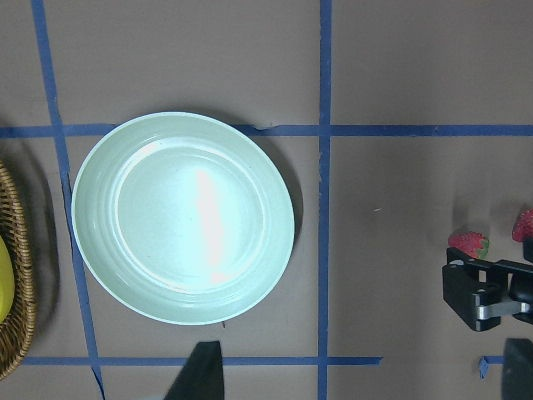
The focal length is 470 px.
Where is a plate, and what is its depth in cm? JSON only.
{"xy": [183, 212], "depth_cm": 43.6}
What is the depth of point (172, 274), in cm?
45.3
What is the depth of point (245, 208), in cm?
43.5
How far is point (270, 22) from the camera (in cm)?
39.2
